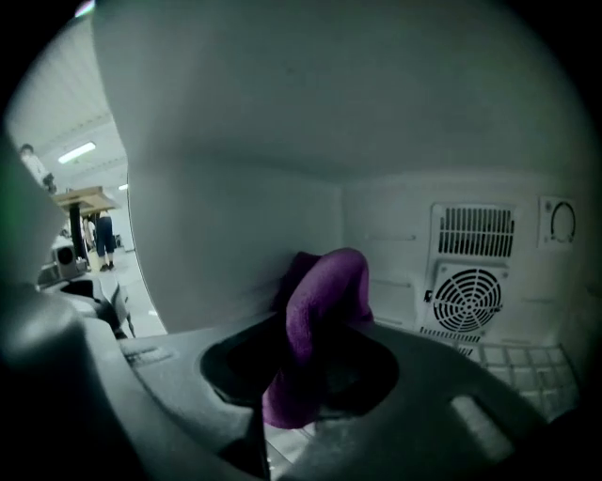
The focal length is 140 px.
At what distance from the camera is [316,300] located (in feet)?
0.29

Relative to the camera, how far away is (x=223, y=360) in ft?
0.16
